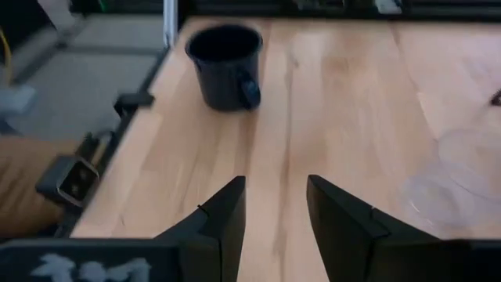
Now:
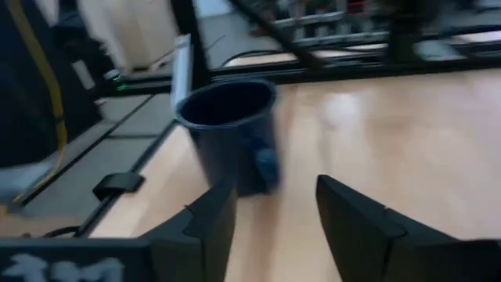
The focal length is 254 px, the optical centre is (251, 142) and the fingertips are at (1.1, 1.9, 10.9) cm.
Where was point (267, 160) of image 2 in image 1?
[253, 91]
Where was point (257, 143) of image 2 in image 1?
[245, 77]
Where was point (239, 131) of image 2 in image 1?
[234, 68]
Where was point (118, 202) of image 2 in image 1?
[138, 116]
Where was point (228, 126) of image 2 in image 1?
[226, 64]
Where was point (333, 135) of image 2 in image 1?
[296, 71]
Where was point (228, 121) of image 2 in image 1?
[226, 60]
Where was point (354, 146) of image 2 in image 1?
[311, 82]
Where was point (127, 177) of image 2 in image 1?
[139, 96]
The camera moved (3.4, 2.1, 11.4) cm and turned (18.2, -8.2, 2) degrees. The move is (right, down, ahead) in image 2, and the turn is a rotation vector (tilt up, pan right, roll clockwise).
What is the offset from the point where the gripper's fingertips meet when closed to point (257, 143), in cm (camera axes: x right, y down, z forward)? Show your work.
Match in image 1: (245, 77)
Lens distortion: small
With the camera's turn undone = (245, 77) rotated by (-18.2, 8.2, -2) degrees = (281, 159)
Parallax in x = 281 − 257 = 24 px
Pixels from centre = 281 − 251 = 30 px
Depth = (focal length × move right − pixels from centre × move ahead) ÷ parallax = (254 × 3.4 − 30 × 11.4) ÷ 24 = (863.6 − 342) ÷ 24 = 521.6 ÷ 24 = 21.7 cm
Right of the camera = (x − centre x) × depth ÷ focal length = (257 − 251) × 21.7 ÷ 254 = 0.5 cm
Down from the camera = (y − centre y) × depth ÷ focal length = (143 − 142) × 21.7 ÷ 254 = 0.1 cm
Offset = (right, down, depth) − fingertips = (0.5, 0.1, 21.7) − (1.1, 1.9, 10.9) = (-0.6, -1.8, 10.8) cm
Is that point where the fingertips would close? no
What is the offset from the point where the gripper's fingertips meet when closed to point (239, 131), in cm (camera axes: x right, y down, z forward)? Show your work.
Match in image 1: (234, 68)
Lens distortion: small
With the camera's turn undone = (234, 68) rotated by (-18.2, 8.2, -2) degrees = (270, 151)
Parallax in x = 270 − 239 = 31 px
Pixels from centre = 270 − 251 = 19 px
Depth = (focal length × move right − pixels from centre × move ahead) ÷ parallax = (254 × 3.4 − 19 × 11.4) ÷ 31 = (863.6 − 216.6) ÷ 31 = 647 ÷ 31 = 20.9 cm
Right of the camera = (x − centre x) × depth ÷ focal length = (239 − 251) × 20.9 ÷ 254 = -1.0 cm
Down from the camera = (y − centre y) × depth ÷ focal length = (131 − 142) × 20.9 ÷ 254 = -0.9 cm
Offset = (right, down, depth) − fingertips = (-1.0, -0.9, 20.9) − (1.1, 1.9, 10.9) = (-2.1, -2.8, 10.0) cm
Is that point where the fingertips would close? no
